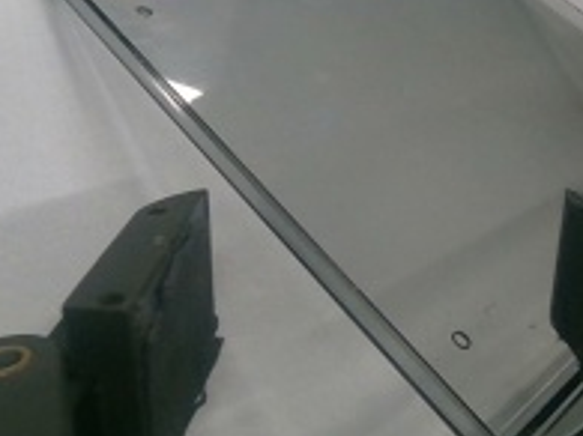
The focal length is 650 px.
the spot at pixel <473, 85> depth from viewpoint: 202 mm
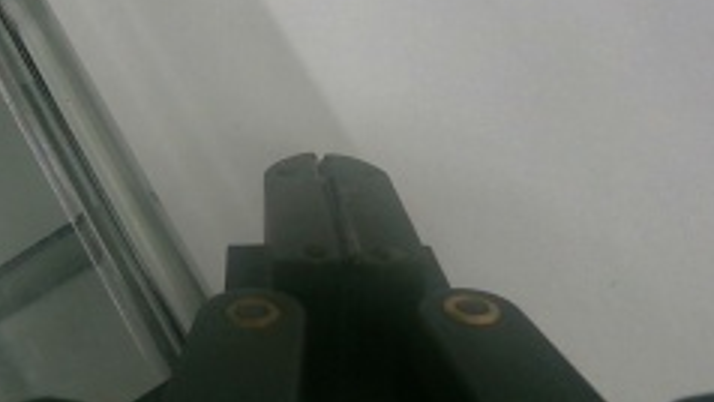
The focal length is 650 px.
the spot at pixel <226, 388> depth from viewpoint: 61 mm
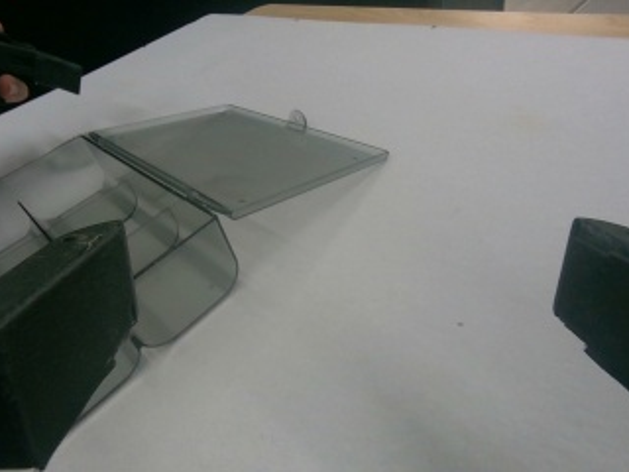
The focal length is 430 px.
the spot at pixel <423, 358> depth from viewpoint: 171 mm
